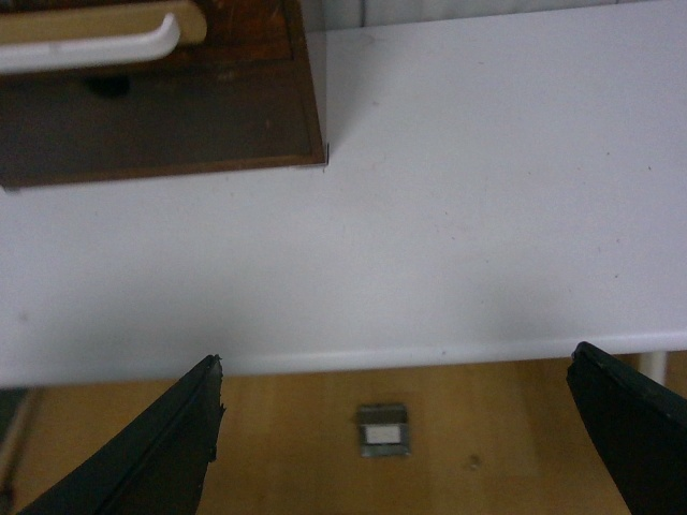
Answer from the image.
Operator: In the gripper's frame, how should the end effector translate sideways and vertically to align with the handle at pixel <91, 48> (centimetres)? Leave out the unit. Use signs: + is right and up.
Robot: (-18.4, 5.1)
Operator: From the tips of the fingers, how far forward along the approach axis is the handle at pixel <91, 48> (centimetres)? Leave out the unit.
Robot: 25.2
